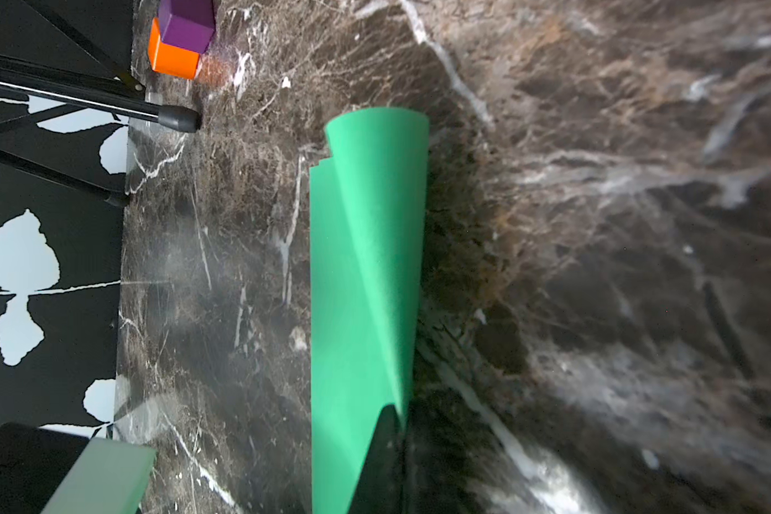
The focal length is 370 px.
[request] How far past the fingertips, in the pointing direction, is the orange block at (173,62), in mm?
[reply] 238 millimeters
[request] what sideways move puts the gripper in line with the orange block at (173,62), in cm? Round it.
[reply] Left by 17 centimeters
